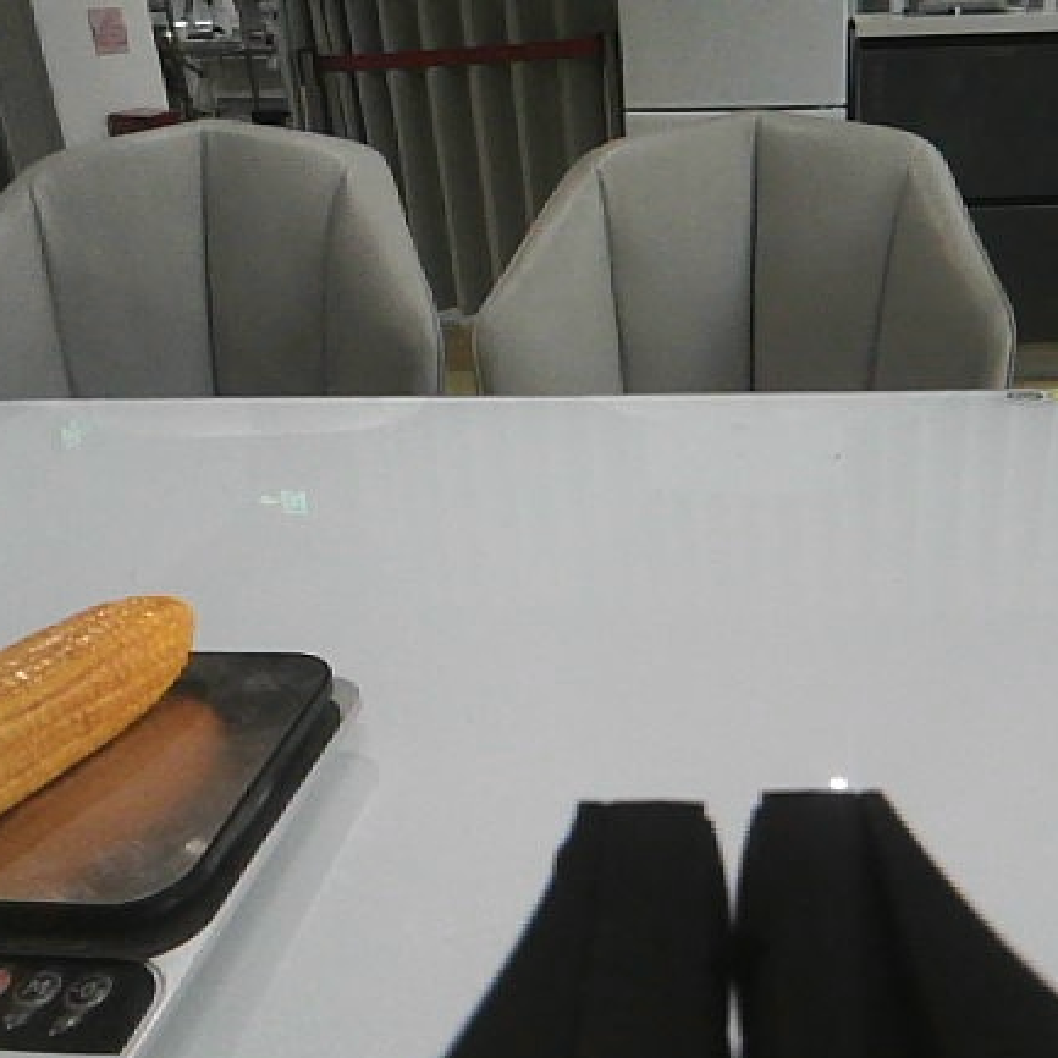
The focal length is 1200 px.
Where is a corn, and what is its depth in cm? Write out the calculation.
Position in the image: (13, 719)
Endpoints: (5, 649), (80, 761)
Apparent size = √((80 - 5)² + (761 - 649)²) = 135 px
True size ≈ 4.4 cm
Depth = focal length × true size / apparent size = 1200 × 4.4 / 135 = 39.1 cm
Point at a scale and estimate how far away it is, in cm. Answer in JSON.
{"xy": [79, 910], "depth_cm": 34.4}
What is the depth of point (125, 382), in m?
1.236
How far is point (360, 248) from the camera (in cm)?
115.1
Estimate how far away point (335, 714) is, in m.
0.453
